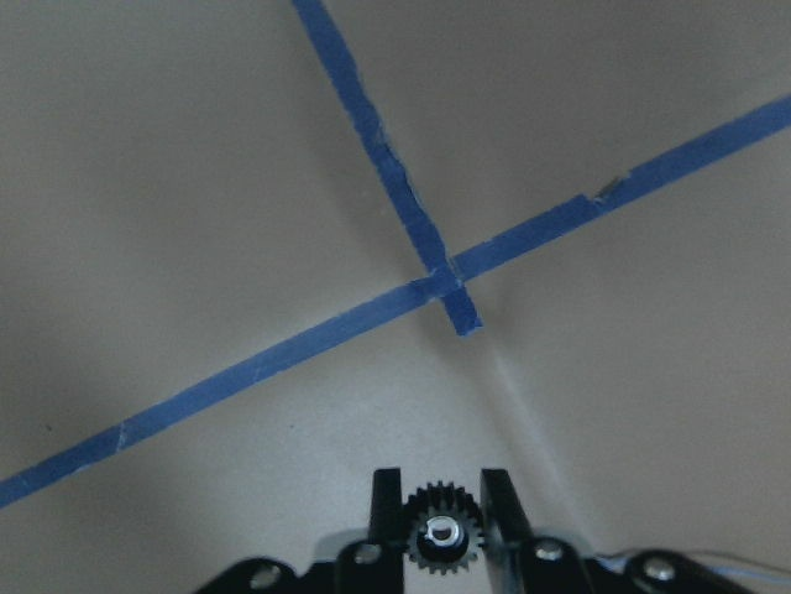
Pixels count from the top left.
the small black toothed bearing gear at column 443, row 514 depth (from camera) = 5 inches
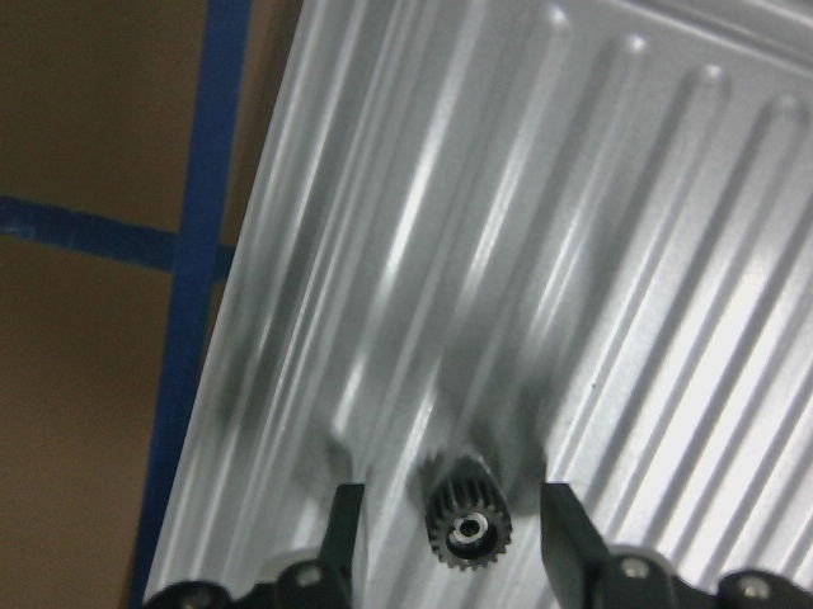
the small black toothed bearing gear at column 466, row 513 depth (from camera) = 6 inches
